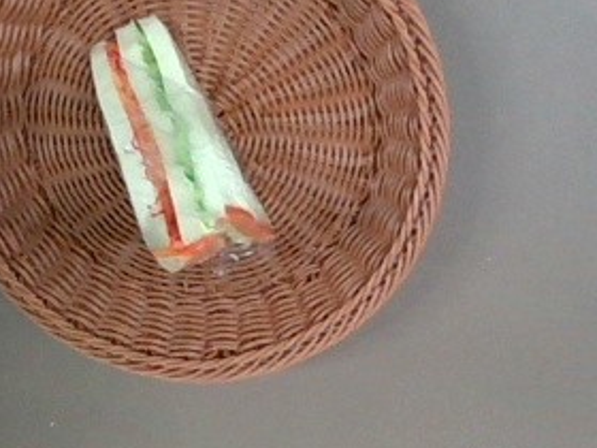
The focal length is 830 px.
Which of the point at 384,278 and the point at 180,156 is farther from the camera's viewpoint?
the point at 384,278

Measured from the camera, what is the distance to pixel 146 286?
0.54 meters

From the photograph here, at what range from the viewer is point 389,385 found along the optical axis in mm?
558

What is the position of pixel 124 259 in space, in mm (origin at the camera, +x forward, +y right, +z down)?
(536, -112, 23)

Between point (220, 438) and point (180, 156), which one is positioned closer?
point (180, 156)

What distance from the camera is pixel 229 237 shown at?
426mm

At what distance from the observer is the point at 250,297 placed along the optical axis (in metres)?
0.53

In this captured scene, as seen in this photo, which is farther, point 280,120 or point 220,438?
point 220,438

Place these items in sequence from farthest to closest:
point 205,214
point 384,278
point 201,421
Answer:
1. point 201,421
2. point 384,278
3. point 205,214

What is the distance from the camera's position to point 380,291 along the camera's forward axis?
1.583ft

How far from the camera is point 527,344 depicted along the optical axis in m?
0.55

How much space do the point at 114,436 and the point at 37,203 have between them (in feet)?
0.57

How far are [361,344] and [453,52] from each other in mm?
198

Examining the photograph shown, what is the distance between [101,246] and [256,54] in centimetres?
16.0

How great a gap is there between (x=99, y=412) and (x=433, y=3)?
352 mm

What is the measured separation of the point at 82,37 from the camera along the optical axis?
1.634 ft

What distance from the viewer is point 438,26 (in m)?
0.50

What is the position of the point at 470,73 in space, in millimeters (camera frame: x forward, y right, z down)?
(502, 105, -92)

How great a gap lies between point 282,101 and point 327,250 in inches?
3.86

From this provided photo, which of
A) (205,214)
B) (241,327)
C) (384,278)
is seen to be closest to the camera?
(205,214)

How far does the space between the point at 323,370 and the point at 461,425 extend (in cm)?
10.1

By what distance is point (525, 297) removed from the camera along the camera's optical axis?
53.7 centimetres

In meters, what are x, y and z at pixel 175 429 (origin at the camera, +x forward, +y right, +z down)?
(0.575, -0.085, 0.142)
